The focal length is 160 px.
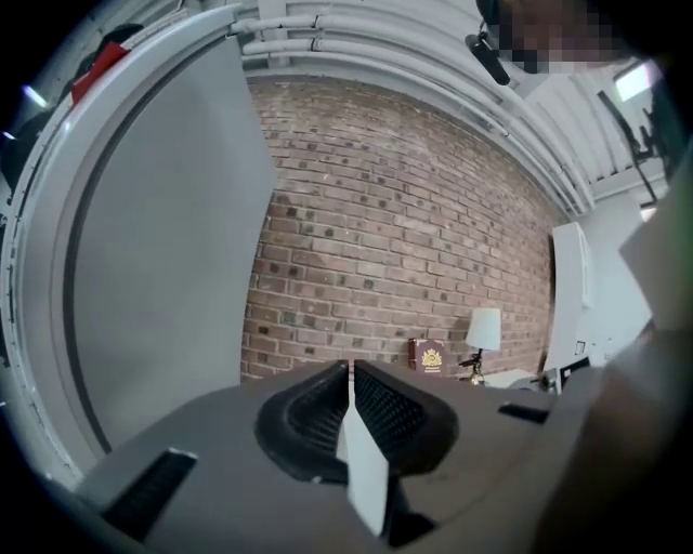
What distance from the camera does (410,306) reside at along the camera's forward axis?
650 millimetres

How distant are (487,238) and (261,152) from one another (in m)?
1.106

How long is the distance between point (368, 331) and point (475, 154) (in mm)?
1343

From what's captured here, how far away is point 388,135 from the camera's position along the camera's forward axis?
0.692m

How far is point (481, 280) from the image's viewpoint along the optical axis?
714mm

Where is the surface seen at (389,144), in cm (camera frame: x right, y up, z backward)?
(21.1, 68.6, -68.8)

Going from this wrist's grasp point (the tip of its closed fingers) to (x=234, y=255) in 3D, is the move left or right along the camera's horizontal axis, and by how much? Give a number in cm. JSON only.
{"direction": "left", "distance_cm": 31.3}

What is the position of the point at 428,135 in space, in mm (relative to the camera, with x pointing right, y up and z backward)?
(479, 852, -734)

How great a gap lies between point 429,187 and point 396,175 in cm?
17.7

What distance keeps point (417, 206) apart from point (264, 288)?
741 millimetres

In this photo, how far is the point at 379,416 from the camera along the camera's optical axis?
2.92 inches

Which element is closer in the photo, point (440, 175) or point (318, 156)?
point (318, 156)

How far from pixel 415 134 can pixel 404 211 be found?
1.807ft

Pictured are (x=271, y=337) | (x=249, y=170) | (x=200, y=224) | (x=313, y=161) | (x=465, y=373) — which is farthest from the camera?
(x=465, y=373)

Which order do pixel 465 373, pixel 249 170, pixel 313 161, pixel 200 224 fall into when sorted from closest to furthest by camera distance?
pixel 200 224, pixel 249 170, pixel 313 161, pixel 465 373

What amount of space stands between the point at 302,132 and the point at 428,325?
1.089 meters

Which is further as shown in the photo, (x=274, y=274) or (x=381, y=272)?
(x=381, y=272)

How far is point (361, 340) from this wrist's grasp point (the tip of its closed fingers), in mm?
542

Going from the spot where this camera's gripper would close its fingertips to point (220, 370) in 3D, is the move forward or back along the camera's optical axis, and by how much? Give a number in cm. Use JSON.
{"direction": "forward", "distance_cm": 23.8}

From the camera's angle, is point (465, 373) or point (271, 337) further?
point (465, 373)

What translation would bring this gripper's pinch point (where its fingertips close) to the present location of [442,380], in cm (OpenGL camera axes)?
(3.8, 0.3, 4.4)

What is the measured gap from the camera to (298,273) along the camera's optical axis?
59.7 centimetres

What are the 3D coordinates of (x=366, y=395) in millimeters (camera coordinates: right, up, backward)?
(11, -73, -88)

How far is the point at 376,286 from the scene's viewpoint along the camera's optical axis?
63.4 cm

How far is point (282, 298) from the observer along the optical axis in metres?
0.583

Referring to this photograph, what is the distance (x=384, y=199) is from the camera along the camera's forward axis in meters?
0.661

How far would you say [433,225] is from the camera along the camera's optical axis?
0.688 m
